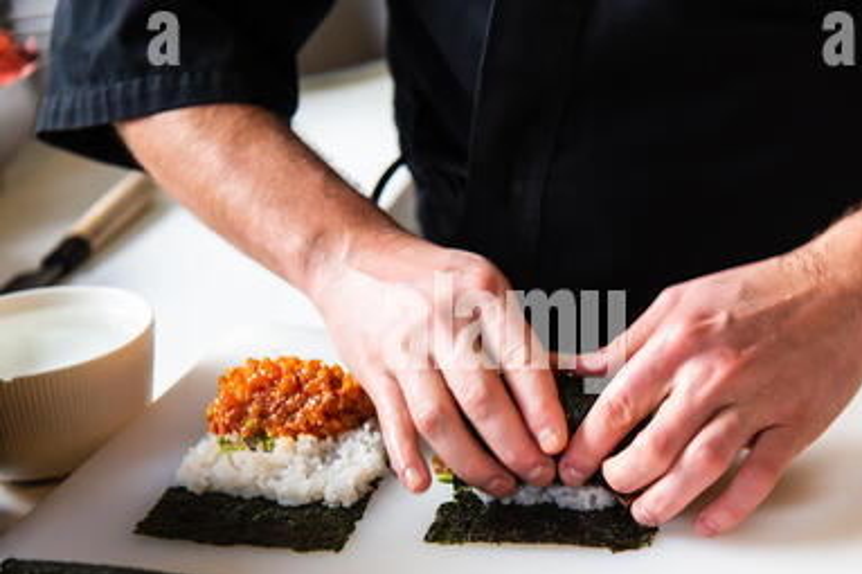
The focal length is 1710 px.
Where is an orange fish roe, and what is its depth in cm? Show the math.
Position in the image: (289, 399)
Edge pixels: (212, 401), (367, 399)
Span in the image = sqrt((367 - 212)**2 + (401 - 399)**2) = 155 px
Physical span ~ 7.5 cm
Depth = focal length * physical span / span in the image = 1710 * 7.5 / 155 = 82.7 cm
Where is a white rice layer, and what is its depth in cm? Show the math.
Position in the image: (291, 469)
Edge pixels: (176, 473), (385, 464)
Span in the image = sqrt((385 - 176)**2 + (473 - 464)**2) = 209 px
Physical span ~ 9.8 cm
Depth = focal length * physical span / span in the image = 1710 * 9.8 / 209 = 80.2 cm
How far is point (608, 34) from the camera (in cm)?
86.4
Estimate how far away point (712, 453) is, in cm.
75.8
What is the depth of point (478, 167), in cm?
91.3
